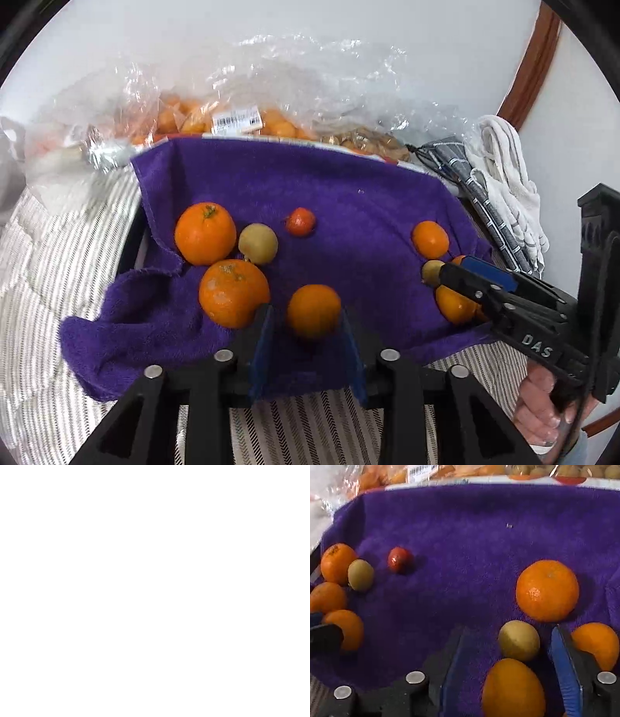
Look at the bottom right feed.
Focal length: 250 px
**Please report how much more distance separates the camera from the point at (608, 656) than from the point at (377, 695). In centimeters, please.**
2.7 cm

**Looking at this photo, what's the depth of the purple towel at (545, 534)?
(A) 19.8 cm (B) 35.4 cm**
A

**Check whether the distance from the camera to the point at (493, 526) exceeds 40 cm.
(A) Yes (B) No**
B

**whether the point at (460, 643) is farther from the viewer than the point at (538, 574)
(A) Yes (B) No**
B

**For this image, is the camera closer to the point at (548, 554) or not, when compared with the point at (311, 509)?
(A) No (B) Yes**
B

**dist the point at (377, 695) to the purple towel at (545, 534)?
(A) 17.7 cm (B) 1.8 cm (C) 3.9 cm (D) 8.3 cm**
A

